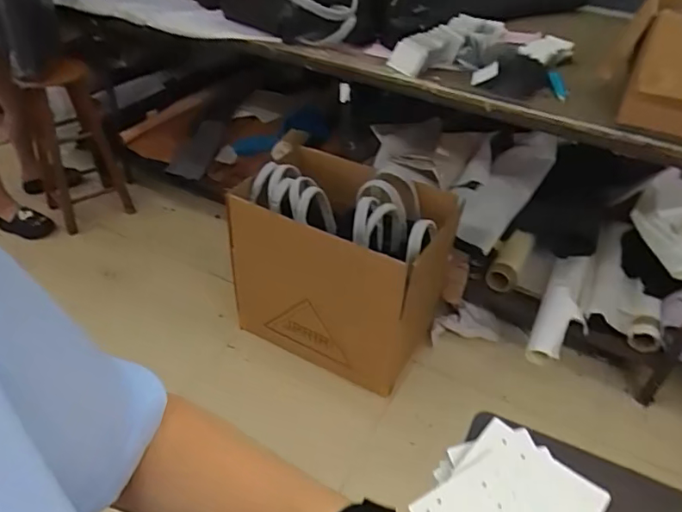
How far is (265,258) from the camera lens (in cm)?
163.7

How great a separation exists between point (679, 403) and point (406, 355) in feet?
2.929

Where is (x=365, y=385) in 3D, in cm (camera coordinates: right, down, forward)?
(7.9, 41.8, 173.6)

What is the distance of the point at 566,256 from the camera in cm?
187.0

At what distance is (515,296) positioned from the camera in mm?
1833

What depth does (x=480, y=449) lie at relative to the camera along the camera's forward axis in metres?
0.443

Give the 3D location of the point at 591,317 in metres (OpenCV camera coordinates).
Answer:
(0.793, 0.195, 1.708)

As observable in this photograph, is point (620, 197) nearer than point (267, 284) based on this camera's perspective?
No

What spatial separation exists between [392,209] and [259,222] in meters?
0.387

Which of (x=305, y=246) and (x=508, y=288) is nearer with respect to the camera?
(x=305, y=246)

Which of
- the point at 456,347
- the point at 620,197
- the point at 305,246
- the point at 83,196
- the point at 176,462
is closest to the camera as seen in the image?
the point at 176,462

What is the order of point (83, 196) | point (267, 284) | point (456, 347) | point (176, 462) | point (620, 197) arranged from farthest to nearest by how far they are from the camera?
point (83, 196)
point (620, 197)
point (456, 347)
point (267, 284)
point (176, 462)

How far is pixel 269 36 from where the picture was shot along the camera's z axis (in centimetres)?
167.5

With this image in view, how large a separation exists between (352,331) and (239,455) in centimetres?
128.0

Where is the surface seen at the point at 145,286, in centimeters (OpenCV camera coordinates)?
(-77.1, 12.1, 213.0)

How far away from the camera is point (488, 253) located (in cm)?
187.1

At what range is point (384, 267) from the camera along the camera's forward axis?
1426 mm

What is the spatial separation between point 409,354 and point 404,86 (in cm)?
89.6

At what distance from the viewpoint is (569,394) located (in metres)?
1.745

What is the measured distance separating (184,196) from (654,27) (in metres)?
1.821

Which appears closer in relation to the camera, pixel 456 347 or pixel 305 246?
pixel 305 246

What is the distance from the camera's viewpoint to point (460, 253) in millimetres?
1854

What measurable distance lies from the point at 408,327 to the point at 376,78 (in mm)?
818
